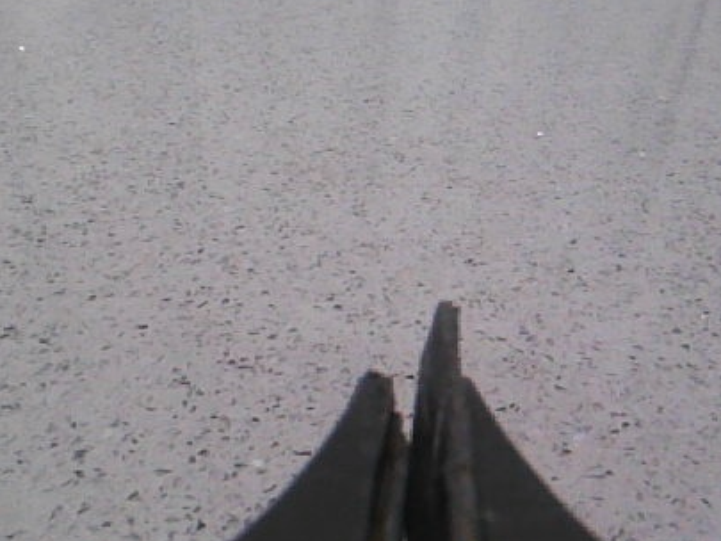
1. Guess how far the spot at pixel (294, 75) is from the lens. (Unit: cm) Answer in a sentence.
The camera sees the spot at pixel (294, 75) at a depth of 42.7 cm.
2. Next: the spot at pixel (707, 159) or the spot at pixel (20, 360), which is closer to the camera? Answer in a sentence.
Between the spot at pixel (707, 159) and the spot at pixel (20, 360), the one more in the foreground is the spot at pixel (20, 360).
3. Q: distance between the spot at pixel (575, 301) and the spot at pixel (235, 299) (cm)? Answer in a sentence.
Measured point to point, the spot at pixel (575, 301) and the spot at pixel (235, 299) are 10.2 cm apart.
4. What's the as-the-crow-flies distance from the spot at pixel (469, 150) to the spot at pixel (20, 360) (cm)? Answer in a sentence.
A straight line from the spot at pixel (469, 150) to the spot at pixel (20, 360) would be 19.6 cm long.
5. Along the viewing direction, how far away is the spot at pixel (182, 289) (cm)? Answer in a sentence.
By my estimate, the spot at pixel (182, 289) is 26.2 cm from the camera.
